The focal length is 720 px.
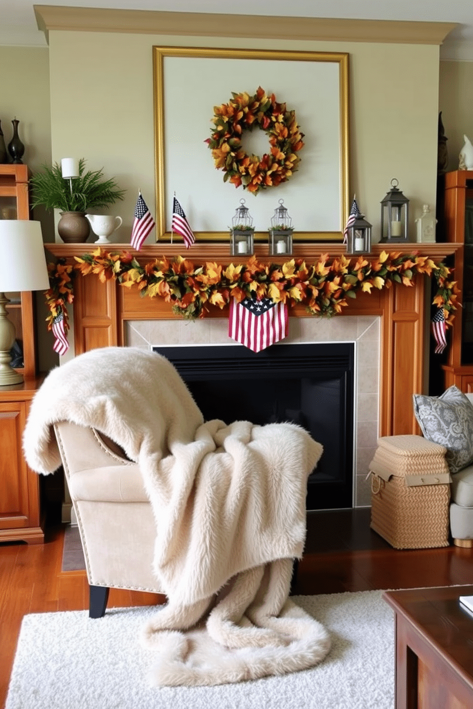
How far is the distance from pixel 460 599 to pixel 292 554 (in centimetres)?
77

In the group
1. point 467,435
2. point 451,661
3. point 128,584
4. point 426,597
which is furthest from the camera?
point 467,435

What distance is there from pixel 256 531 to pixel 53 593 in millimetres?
1003

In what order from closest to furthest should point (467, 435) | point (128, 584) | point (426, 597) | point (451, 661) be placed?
point (451, 661), point (426, 597), point (128, 584), point (467, 435)

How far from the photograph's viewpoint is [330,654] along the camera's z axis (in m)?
2.41

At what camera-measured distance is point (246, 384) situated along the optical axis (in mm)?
4004

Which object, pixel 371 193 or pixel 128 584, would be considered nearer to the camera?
pixel 128 584

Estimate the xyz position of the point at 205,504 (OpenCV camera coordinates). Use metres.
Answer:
(-0.11, 0.51, 2.45)

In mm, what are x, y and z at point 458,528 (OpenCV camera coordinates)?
(1051, 821, 3402)

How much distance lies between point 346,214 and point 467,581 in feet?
6.44

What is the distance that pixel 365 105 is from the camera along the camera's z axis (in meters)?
3.92

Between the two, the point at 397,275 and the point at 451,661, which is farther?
the point at 397,275

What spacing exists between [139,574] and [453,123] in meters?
3.23

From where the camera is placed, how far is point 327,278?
3.77 metres

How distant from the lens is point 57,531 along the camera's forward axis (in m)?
3.72

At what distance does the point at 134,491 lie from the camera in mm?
2545

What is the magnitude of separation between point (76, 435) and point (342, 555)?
4.80ft

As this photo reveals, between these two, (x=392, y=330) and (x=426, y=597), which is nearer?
(x=426, y=597)

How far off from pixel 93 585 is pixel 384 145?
8.96 feet

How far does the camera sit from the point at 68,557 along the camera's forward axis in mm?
3359

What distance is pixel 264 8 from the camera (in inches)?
142

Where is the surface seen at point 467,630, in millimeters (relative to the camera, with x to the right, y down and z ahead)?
(553, 663, 1728)

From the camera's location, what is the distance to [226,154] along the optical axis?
3.75 metres
